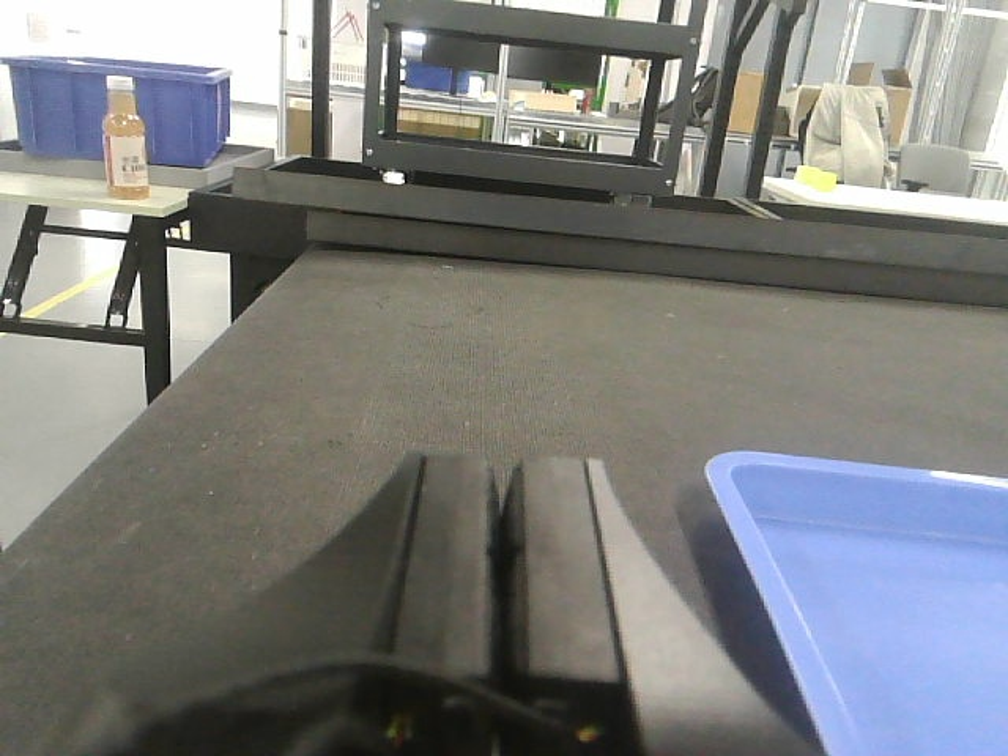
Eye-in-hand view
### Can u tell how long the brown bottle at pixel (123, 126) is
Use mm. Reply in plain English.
The object referred to as the brown bottle at pixel (123, 126) is roughly 182 millimetres long.

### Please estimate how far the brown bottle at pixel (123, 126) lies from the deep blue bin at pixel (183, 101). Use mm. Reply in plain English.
The actual distance between the brown bottle at pixel (123, 126) and the deep blue bin at pixel (183, 101) is close to 156 millimetres.

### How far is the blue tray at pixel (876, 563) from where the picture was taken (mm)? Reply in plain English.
The blue tray at pixel (876, 563) lies at roughly 410 millimetres from the camera.

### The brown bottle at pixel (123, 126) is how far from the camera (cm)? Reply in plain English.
The distance from the camera to the brown bottle at pixel (123, 126) is 118.6 centimetres.

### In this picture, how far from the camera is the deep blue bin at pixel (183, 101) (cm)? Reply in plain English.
From the viewpoint of this photo, the deep blue bin at pixel (183, 101) is 131.4 centimetres away.

